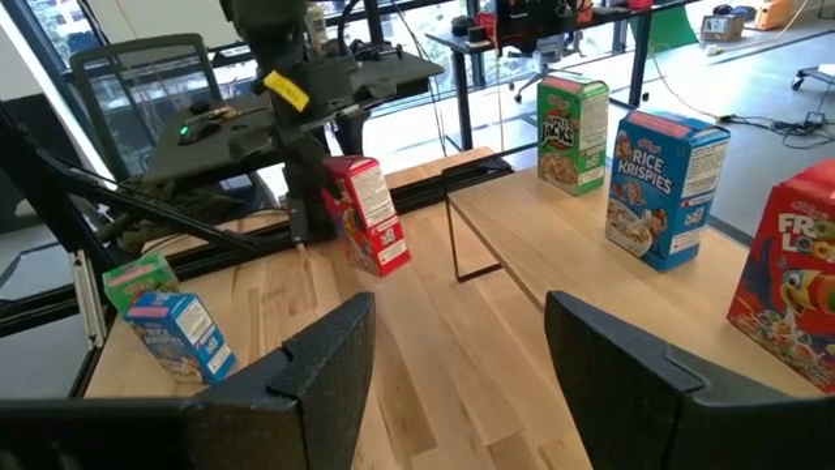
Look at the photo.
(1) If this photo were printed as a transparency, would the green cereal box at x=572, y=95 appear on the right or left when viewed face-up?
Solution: Right.
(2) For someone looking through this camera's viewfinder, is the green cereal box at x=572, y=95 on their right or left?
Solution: Right.
